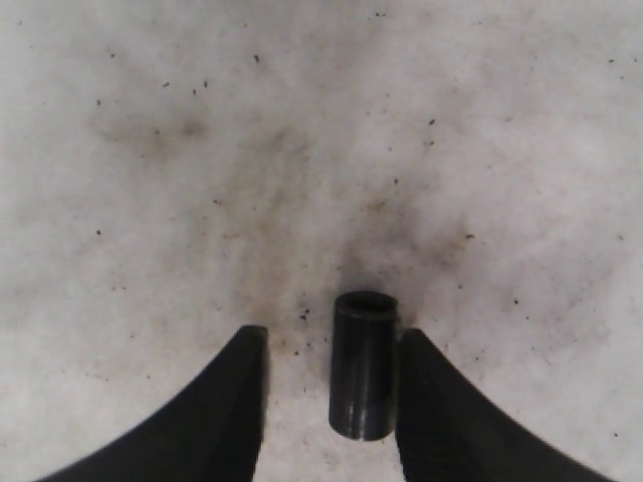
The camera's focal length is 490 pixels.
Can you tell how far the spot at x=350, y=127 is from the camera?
0.123 m or so.

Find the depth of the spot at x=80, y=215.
The camera is 0.126 m from the spot at x=80, y=215.

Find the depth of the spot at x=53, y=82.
Close to 0.119 m.

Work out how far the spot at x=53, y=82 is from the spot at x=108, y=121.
Close to 0.015 m.

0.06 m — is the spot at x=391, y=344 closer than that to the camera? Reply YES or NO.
NO.

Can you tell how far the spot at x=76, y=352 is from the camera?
That's 0.135 m.

